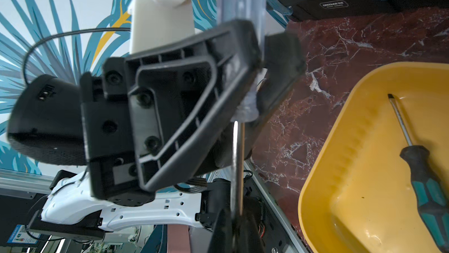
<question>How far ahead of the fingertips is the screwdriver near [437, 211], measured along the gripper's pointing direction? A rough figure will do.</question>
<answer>0.07m.</answer>
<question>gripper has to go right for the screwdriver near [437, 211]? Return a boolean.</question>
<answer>True</answer>
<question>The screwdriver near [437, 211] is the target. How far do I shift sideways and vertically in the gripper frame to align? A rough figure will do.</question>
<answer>Right by 0.20m, down by 0.08m.</answer>
